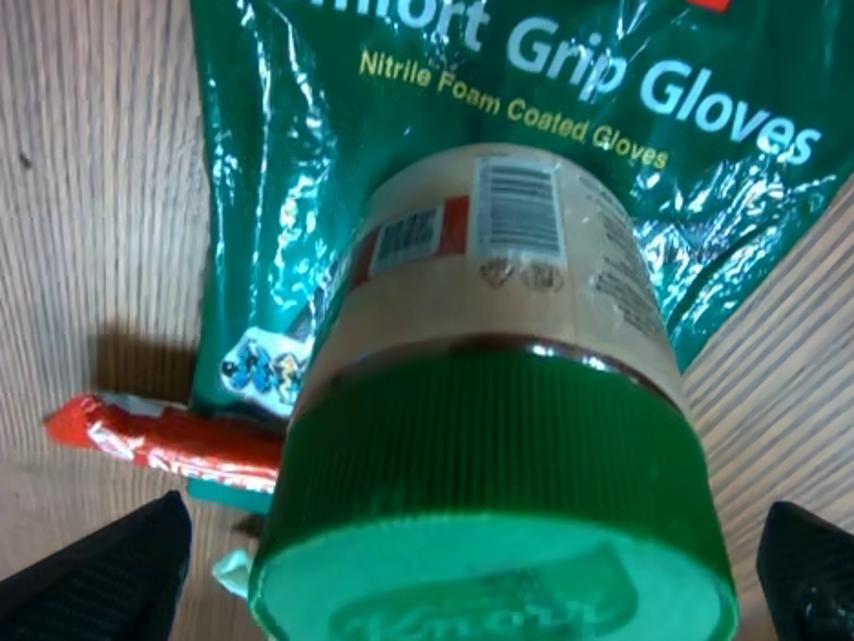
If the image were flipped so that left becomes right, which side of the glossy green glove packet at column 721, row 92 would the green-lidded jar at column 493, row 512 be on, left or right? Right
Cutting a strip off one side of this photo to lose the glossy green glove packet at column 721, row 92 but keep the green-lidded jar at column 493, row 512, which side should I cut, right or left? Right
